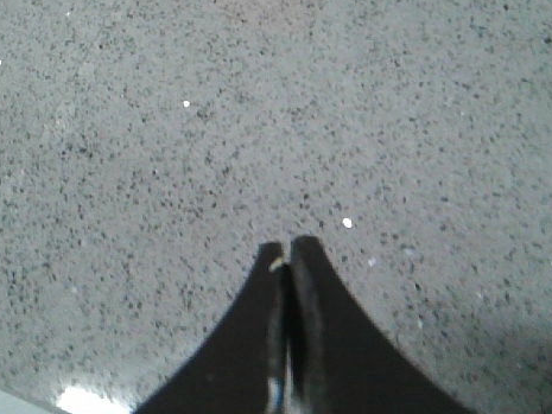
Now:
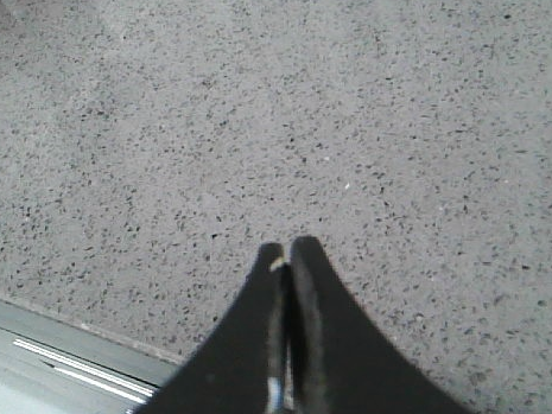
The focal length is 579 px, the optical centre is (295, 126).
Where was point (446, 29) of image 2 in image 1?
[477, 54]
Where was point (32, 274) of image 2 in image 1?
[27, 358]
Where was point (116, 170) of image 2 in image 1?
[108, 227]
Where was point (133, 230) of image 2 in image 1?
[135, 309]
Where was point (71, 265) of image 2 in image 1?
[69, 347]
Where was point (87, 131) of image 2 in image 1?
[70, 173]
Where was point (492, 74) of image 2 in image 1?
[533, 119]
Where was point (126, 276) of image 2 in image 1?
[133, 369]
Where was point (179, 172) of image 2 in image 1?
[181, 234]
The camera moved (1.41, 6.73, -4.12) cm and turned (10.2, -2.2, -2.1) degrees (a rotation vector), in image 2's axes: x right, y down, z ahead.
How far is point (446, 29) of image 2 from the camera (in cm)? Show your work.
In image 1: (477, 54)
Lens distortion: small
Corrected for the turn = (477, 54) rotated by (-10.2, 2.2, 2.1) degrees = (501, 164)
Shift in y = 164 − 29 = 135 px
Pixels from centre = 164 − 126 = 38 px
Depth = (focal length × move down − pixels from centre × move ahead) ÷ shift = (579 × 6.73 − 38 × (-4.12)) ÷ 135 = (3896.67 − (-156.56)) ÷ 135 = 4053.23 ÷ 135 = 30.0 cm
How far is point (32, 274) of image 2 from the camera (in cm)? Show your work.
In image 1: (27, 358)
Lens distortion: small
Corrected for the turn = (27, 358) rotated by (-10.2, 2.2, 2.1) degrees = (20, 472)
Shift in y = 472 − 274 = 198 px
Pixels from centre = 472 − 126 = 346 px
Depth = (focal length × move down − pixels from centre × move ahead) ÷ shift = (579 × 6.73 − 346 × (-4.12)) ÷ 198 = (3896.67 − (-1425.52)) ÷ 198 = 5322.19 ÷ 198 = 26.9 cm
